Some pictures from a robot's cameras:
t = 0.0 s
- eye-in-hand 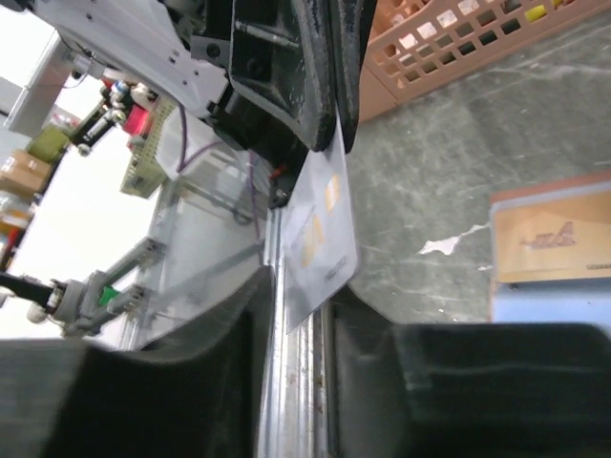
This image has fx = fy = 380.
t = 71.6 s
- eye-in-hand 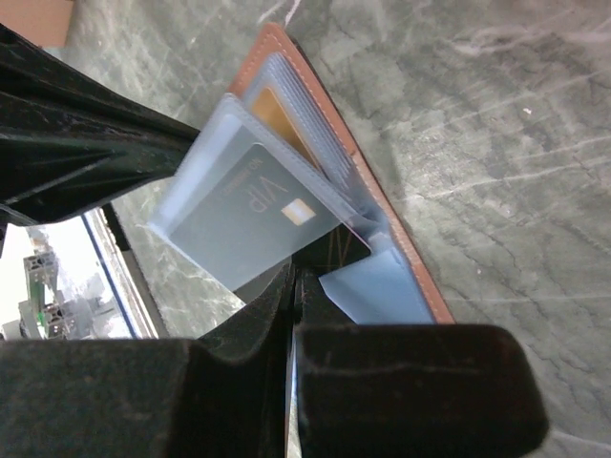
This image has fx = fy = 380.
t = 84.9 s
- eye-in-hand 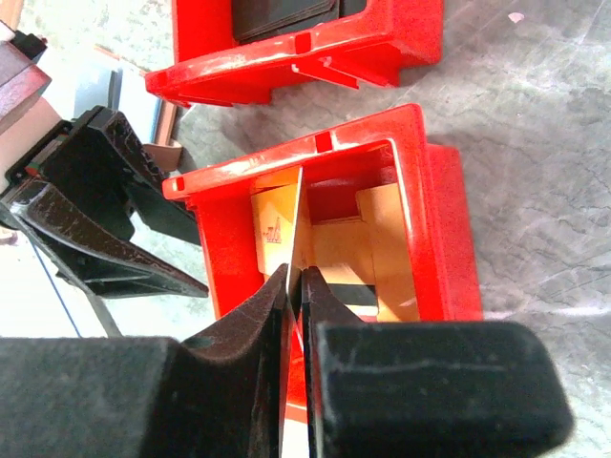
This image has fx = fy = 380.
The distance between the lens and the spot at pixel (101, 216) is 10 inches.
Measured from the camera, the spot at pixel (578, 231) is 6 inches away.
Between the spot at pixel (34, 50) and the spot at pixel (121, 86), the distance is 6 inches.
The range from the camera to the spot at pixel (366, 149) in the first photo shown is 18 inches.
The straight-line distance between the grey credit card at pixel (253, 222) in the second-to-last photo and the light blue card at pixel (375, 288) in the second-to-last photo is 2 inches.
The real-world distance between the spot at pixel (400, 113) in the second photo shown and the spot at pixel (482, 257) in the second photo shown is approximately 2 inches.
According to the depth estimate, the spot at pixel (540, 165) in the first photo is 12 inches from the camera.
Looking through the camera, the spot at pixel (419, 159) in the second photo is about 5 inches away.
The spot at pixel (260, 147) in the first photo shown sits 21 inches from the camera.
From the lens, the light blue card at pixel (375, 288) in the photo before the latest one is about 5 inches away.
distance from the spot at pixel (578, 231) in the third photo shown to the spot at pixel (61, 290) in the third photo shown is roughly 23 inches
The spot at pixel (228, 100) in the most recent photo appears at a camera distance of 9 inches.
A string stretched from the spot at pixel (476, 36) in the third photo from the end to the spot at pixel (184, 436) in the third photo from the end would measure 16 inches.
